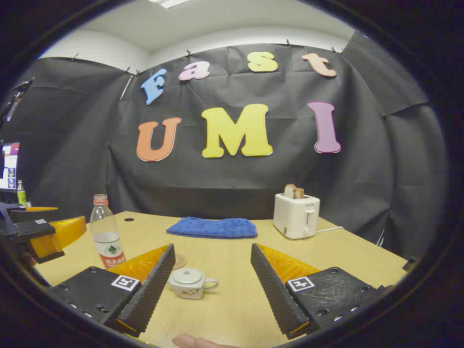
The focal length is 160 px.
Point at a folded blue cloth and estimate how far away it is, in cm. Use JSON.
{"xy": [214, 226], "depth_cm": 67.6}
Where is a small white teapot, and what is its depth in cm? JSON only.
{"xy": [190, 282], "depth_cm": 22.5}
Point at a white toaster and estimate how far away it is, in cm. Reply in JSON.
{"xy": [296, 215], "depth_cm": 49.1}
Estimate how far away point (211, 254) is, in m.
0.455
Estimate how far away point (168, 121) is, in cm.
90.3
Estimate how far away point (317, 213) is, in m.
0.481
